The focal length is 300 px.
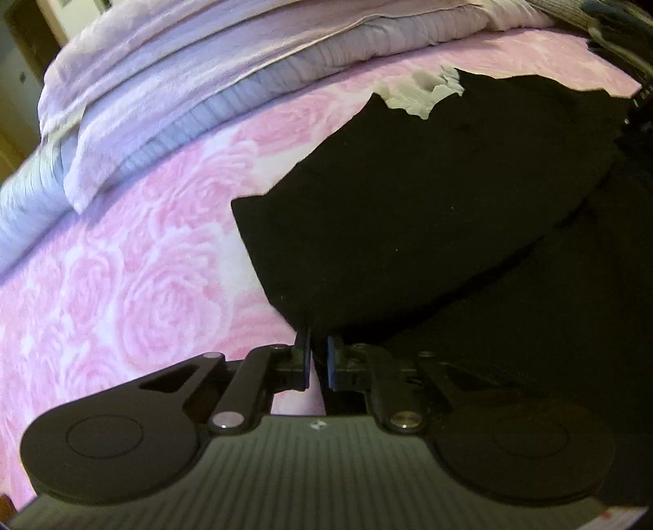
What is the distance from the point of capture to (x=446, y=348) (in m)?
0.146

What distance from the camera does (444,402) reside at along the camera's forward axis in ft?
0.226

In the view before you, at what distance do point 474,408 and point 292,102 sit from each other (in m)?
0.421

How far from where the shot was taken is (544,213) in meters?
0.165

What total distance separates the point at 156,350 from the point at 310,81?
1.333ft

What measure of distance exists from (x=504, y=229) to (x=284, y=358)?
15.5cm

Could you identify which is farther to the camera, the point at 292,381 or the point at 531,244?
the point at 531,244

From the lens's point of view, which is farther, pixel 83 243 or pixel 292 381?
pixel 83 243

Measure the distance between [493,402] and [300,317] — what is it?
5.05 inches

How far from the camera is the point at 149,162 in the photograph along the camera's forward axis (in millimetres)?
395

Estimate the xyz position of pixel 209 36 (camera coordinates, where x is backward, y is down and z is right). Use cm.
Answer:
(-31.5, -31.7, -15.1)

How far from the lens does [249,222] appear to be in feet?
0.780

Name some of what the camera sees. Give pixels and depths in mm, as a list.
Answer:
- black garment (429, 204): 202 mm
- pink rose bedspread (122, 285): 270 mm

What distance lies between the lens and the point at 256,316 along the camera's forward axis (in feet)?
0.674

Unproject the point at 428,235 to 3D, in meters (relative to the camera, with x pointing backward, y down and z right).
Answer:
(-0.185, -0.020, 0.069)

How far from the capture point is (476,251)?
0.167 metres

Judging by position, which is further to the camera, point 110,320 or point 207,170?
point 207,170

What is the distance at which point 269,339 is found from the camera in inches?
7.55
